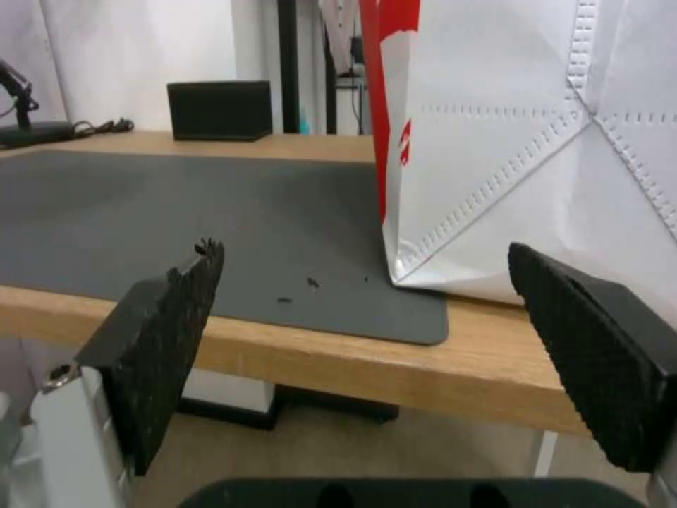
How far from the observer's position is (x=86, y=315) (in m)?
0.264

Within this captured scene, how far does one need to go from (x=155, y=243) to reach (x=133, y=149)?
0.474 metres

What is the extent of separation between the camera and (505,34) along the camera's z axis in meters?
0.202

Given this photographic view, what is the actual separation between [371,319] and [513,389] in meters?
0.094

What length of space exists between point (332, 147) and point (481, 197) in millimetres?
498

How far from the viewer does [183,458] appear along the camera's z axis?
1.114m

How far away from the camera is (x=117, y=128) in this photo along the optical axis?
0.901 metres

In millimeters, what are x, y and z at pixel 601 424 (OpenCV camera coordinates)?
(65, 32, 84)

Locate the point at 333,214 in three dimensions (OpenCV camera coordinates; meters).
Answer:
(-0.007, -0.035, 0.402)

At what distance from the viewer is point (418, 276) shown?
258 mm

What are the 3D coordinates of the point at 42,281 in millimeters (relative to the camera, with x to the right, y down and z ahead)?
(-259, 18, 296)

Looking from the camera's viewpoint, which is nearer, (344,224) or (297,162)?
(344,224)

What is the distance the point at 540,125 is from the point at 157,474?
4.120ft

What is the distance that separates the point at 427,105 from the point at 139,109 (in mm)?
957

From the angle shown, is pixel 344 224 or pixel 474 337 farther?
pixel 344 224

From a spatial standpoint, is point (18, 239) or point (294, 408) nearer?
point (18, 239)

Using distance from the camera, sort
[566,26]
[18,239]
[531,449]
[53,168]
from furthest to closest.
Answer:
[531,449] → [53,168] → [18,239] → [566,26]

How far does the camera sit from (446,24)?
214mm

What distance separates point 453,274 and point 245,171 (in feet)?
1.329

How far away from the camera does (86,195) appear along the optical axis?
1.569 feet

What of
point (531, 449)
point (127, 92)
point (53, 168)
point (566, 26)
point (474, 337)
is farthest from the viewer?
point (531, 449)

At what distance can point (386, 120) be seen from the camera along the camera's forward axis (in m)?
0.258

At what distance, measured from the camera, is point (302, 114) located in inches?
44.81
